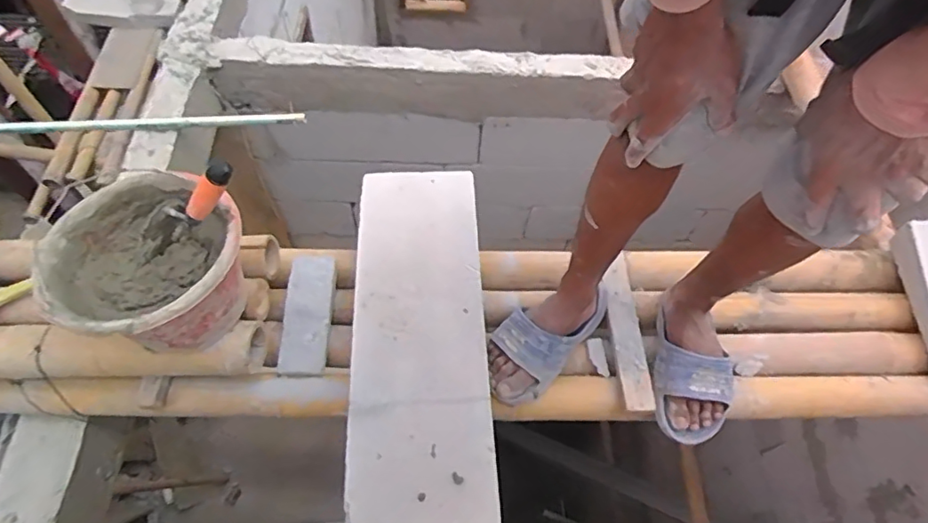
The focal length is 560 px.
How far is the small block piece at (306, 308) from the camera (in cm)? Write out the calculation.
Opposite edges: (316, 255), (300, 376)
True size ≈ 19.9 cm
Size in pixels = √((316 - 300)² + (376 - 255)²) = 122 px
Depth = focal length · true size / size in pixels = 560 · 19.9 / 122 = 91.3 cm
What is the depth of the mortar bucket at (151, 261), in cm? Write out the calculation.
Opposite edges: (32, 270), (242, 270)
True size ≈ 28.5 cm
Size in pixels = 242 - 32 = 210 px
Depth = focal length · true size / size in pixels = 560 · 28.5 / 210 = 76.0 cm
